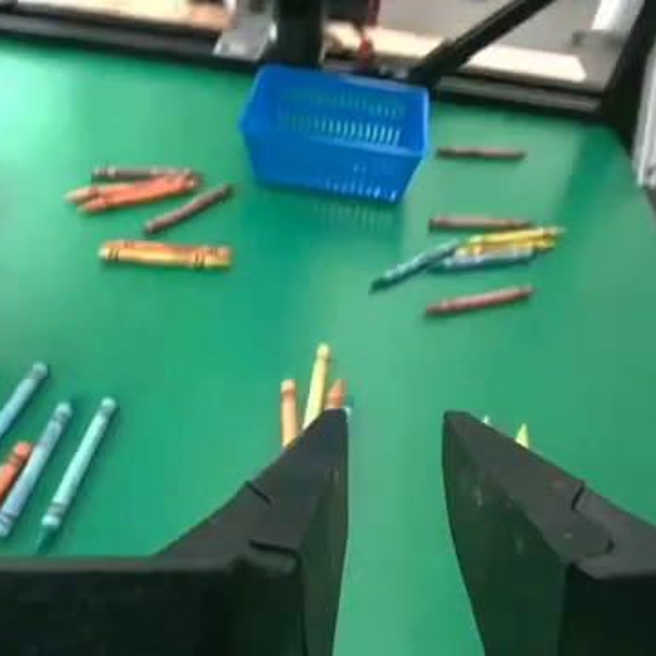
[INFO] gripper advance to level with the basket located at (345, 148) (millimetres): 391
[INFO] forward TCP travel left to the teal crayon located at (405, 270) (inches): 13.3
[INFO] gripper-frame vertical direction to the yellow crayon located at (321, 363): down
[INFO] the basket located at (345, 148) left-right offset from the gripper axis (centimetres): left by 1.1
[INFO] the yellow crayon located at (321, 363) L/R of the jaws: left
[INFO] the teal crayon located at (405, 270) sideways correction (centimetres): right by 3.5
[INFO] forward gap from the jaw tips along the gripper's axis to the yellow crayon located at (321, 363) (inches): 9.8
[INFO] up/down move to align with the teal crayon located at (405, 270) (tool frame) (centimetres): down by 5.2
